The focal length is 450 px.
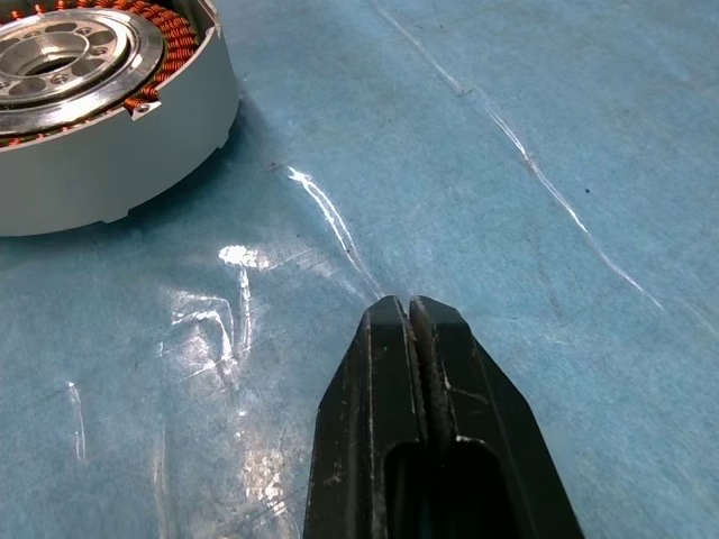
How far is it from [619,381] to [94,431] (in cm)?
11.5

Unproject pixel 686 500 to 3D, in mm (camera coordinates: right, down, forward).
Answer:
(64, 44, 84)

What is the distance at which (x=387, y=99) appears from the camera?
0.152m

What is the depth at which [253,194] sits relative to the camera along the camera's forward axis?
0.422ft

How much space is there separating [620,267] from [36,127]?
149mm

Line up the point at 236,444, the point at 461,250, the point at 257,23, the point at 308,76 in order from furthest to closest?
the point at 257,23 > the point at 308,76 > the point at 461,250 > the point at 236,444

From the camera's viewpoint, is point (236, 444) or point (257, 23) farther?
point (257, 23)

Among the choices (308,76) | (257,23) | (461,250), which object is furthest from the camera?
(257,23)

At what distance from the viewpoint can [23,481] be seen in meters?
0.090

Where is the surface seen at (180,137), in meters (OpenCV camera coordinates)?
(-0.043, -0.034, 0.110)

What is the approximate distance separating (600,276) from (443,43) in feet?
0.364

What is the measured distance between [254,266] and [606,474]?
0.091 m

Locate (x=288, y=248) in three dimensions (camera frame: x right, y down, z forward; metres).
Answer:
(-0.017, -0.006, 0.118)

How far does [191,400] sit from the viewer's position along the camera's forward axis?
0.098 meters

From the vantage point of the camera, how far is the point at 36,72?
13.0 cm

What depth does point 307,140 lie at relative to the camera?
141mm

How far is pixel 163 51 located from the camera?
125mm

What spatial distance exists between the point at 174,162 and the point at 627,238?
0.396 ft

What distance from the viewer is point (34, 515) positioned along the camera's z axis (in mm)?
86

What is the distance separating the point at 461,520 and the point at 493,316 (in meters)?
0.054

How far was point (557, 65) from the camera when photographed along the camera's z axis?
0.162m

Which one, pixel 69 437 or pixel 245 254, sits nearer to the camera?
pixel 69 437
